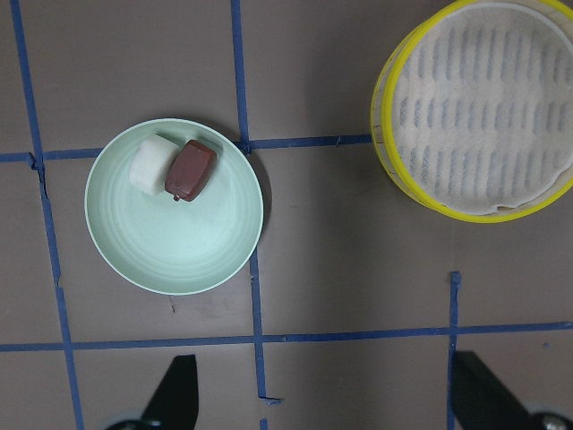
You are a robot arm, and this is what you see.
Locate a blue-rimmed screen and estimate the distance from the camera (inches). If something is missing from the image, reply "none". none
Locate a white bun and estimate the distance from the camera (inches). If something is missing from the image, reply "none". [149, 164], 17.5 inches
